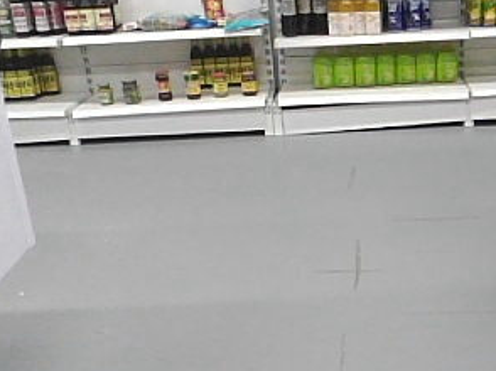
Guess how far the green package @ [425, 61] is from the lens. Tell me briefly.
In camera coordinates, the green package @ [425, 61] has a depth of 400.7 centimeters.
